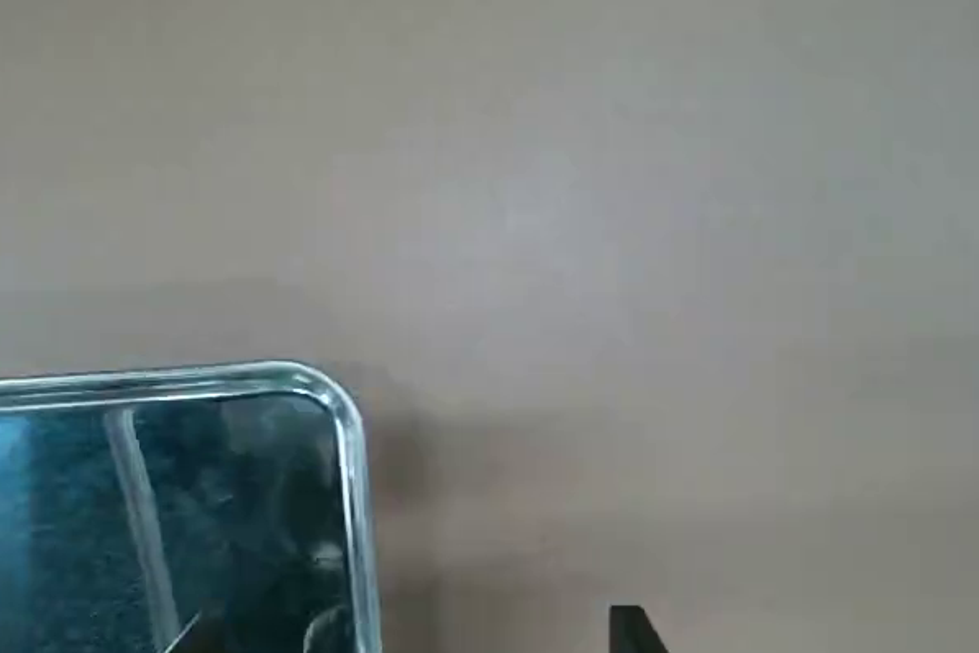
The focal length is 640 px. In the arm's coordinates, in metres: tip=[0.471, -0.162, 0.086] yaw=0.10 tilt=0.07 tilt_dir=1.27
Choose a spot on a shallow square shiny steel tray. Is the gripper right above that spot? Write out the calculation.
Shallow square shiny steel tray: pixel (112, 506)
Spot straight below the gripper: (435, 526)
Gap right in the image ≈ -0.116 m
Gap up in the image ≈ 0.011 m
Image right, in the arm's axes = (cos(yaw), sin(yaw)) = (cos(0.10), sin(0.10)) = (0.995, 0.100)
Image up, in the arm's axes = (-sin(yaw), cos(yaw)) = (-0.100, 0.995)
Move = gap right × image right + gap up × image up = -0.116 × (0.995, 0.100) + 0.011 × (-0.100, 0.995) = (-0.117, -0.001) m
Target = tip + move = (0.471, -0.162) + (-0.117, -0.001) = (0.354, -0.163) m
Distance to move = √((-0.117)² + (-0.001)²) = 0.117 m
Lined up (within 0.02 m)? 0.117 ≥ 0.02, so no
